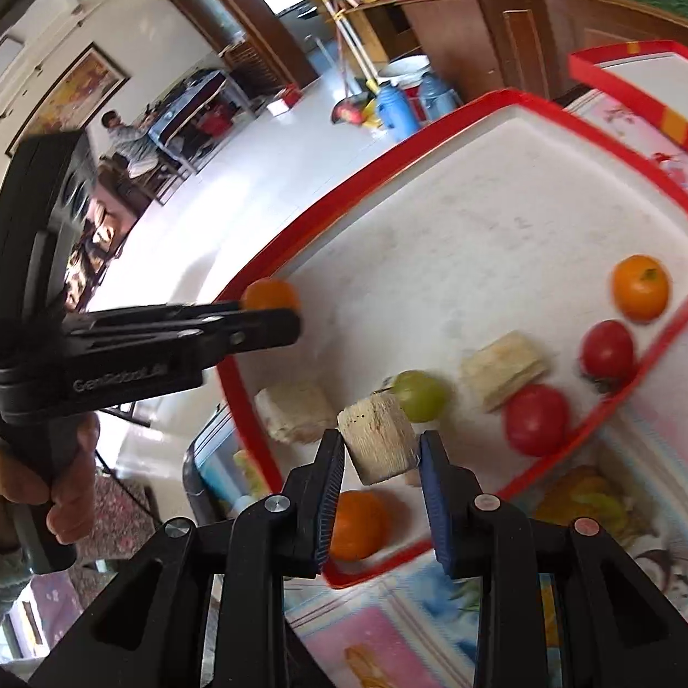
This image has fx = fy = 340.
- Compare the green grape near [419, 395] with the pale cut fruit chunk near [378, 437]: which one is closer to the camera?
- The pale cut fruit chunk.
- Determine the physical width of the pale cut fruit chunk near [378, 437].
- 0.9 inches.
